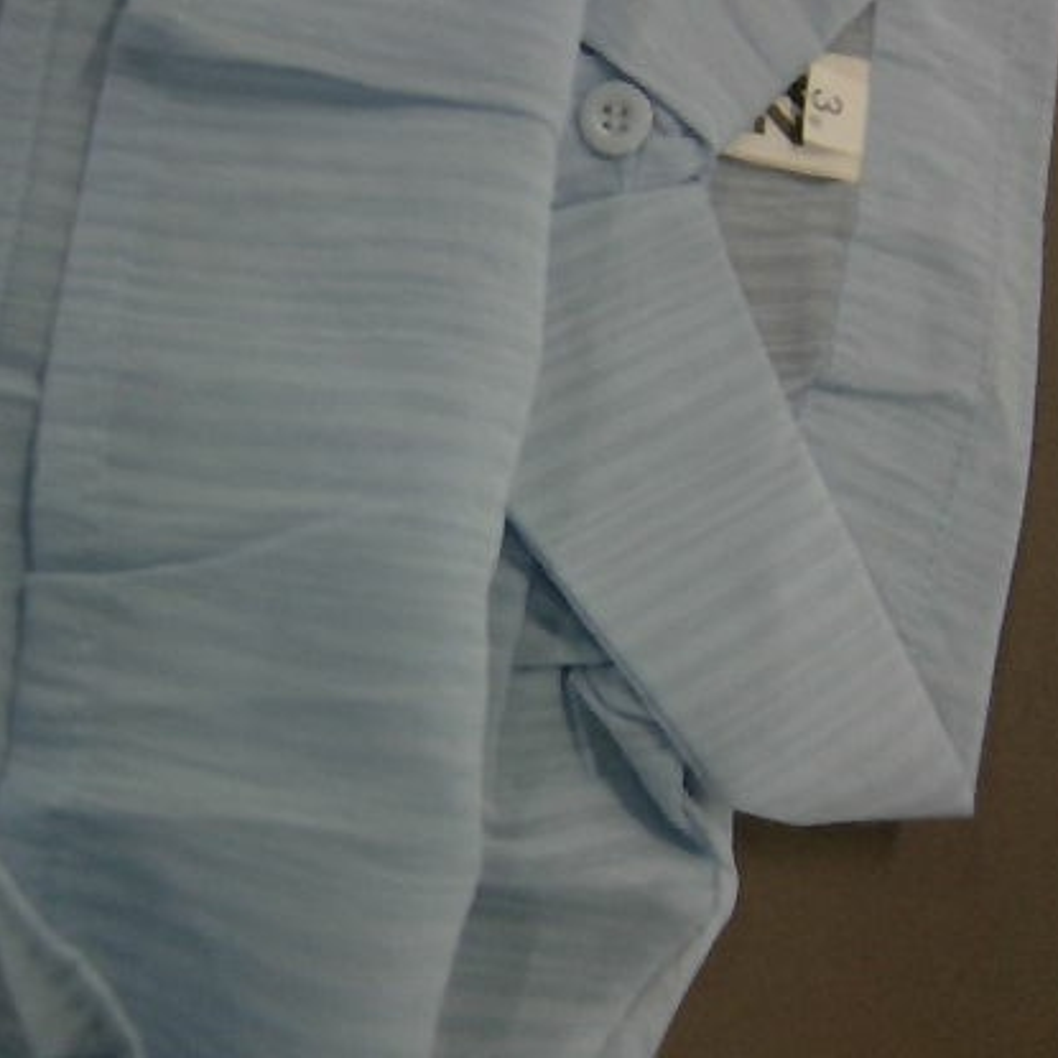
gripper aperture needed for the white button in centimetres? Format: JSON
=> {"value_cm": 1.2}
Give me the depth of the white button. (in centimetres) Format: JSON
=> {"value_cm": 19.5}
From where this photo was taken, how far away is the size label in centimetres? Format: JSON
=> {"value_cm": 20.4}
